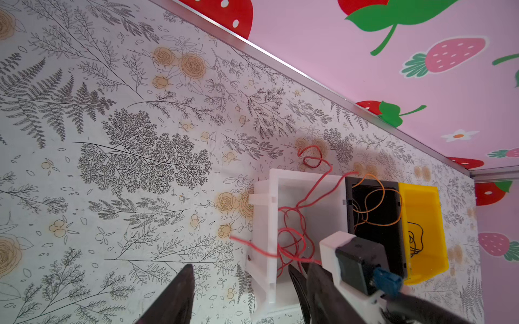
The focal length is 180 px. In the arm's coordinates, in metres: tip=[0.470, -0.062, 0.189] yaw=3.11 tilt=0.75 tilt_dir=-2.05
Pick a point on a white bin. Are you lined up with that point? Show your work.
White bin: pixel (272, 195)
Going straight down, the gripper lands at: (203, 233)
Error right in the picture ≈ 0.069 m
Error up in the picture ≈ 0.046 m
Picture right, in the arm's axes = (cos(yaw), sin(yaw)) = (cos(3.11), sin(3.11)) = (-1.000, 0.032)
Picture up, in the arm's axes = (-sin(yaw), cos(yaw)) = (-0.032, -1.000)
Move = error right × picture right + error up × picture up = 0.069 × (-1.000, 0.032) + 0.046 × (-0.032, -1.000) = (-0.070, -0.044) m
Goal = tip + move = (0.470, -0.062) + (-0.070, -0.044) = (0.400, -0.106) m
Distance to move = √((-0.070)² + (-0.044)²) = 0.083 m
Lined up (within 0.02 m)? 0.083 ≥ 0.02, so no
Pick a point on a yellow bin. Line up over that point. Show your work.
Yellow bin: pixel (428, 263)
Going straight down, the gripper lands at: (203, 233)
Error right in the picture ≈ 0.424 m
Error up in the picture ≈ -0.070 m
Picture right, in the arm's axes = (cos(yaw), sin(yaw)) = (cos(3.11), sin(3.11)) = (-1.000, 0.032)
Picture up, in the arm's axes = (-sin(yaw), cos(yaw)) = (-0.032, -1.000)
Move = error right × picture right + error up × picture up = 0.424 × (-1.000, 0.032) + (-0.070) × (-0.032, -1.000) = (-0.422, 0.084) m
Goal = tip + move = (0.470, -0.062) + (-0.422, 0.084) = (0.048, 0.022) m
Distance to move = √((-0.422)² + 0.084²) = 0.430 m
Lined up before the move (within 0.02 m)? 0.430 ≥ 0.02, so no
